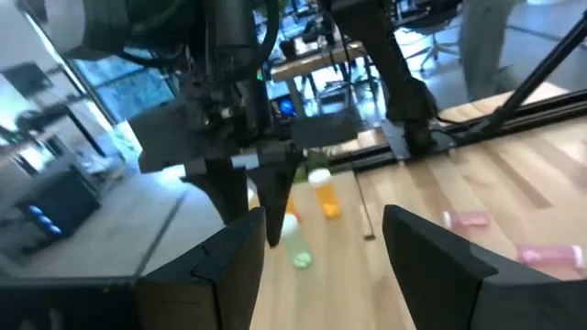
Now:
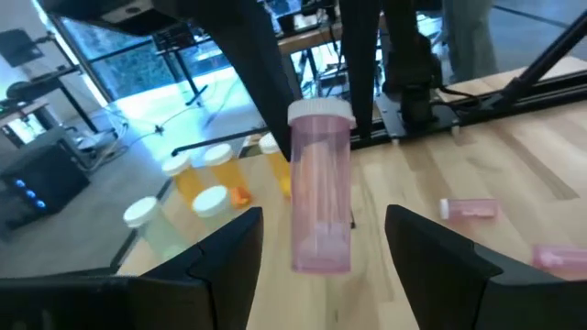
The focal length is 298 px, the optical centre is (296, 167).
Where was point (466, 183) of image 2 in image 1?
[463, 198]
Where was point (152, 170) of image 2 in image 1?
[161, 192]
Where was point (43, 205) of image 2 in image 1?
[58, 231]
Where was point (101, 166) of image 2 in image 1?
[111, 190]
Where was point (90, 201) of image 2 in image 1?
[102, 224]
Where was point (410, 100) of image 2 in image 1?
[412, 128]
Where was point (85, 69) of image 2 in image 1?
[90, 95]
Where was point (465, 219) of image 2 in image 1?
[464, 228]
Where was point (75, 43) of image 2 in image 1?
[81, 72]
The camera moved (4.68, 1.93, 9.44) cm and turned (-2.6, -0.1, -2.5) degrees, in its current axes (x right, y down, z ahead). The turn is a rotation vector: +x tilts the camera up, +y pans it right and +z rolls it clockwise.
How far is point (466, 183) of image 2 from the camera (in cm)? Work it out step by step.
Match in image 1: (463, 198)
Lens distortion: small
With the camera's turn undone = (463, 198) rotated by (2.6, 0.1, 2.5) degrees = (462, 192)
Shift in y = 192 − 183 = 9 px, too small to triangulate
Depth ≈ 43.2 cm
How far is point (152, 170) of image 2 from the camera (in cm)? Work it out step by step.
Match in image 1: (161, 192)
Lens distortion: small
With the camera's turn undone = (161, 192) rotated by (2.6, 0.1, 2.5) degrees = (161, 173)
Shift in x = 161 − 152 = 9 px, too small to triangulate
Depth ≈ 284.3 cm
